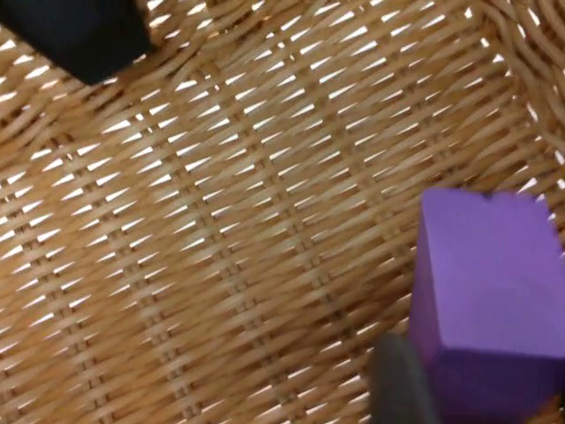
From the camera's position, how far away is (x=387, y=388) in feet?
0.302

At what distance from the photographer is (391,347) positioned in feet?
0.355

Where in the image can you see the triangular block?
[485,291]

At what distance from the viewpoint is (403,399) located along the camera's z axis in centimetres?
8.8

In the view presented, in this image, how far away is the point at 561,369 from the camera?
0.119 meters

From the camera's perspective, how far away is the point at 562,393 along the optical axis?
0.403ft
